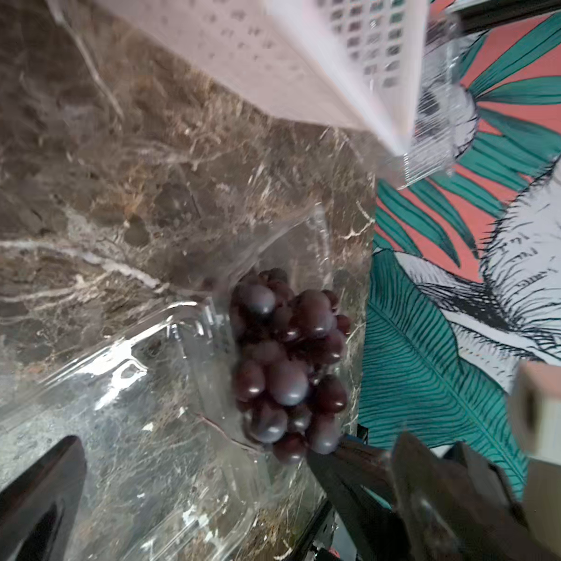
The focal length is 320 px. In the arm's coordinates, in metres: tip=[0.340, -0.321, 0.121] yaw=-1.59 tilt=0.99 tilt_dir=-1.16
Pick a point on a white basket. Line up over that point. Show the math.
White basket: at (322, 61)
Spot straight below the gripper: (69, 370)
Gap right in the image ≈ 0.034 m
Gap up in the image ≈ 0.114 m
Image right, in the arm's axes = (cos(yaw), sin(yaw)) = (cos(-1.59), sin(-1.59)) = (-0.019, -1.000)
Image up, in the arm's axes = (-sin(yaw), cos(yaw)) = (1.000, -0.019)
Move = gap right × image right + gap up × image up = 0.034 × (-0.019, -1.000) + 0.114 × (1.000, -0.019) = (0.113, -0.036) m
New position = tip + move = (0.340, -0.321) + (0.113, -0.036) = (0.453, -0.357) m
Length of the move = √(0.113² + (-0.036)²) = 0.119 m
Lined up already (within 0.02 m)? 0.119 ≥ 0.02, so no
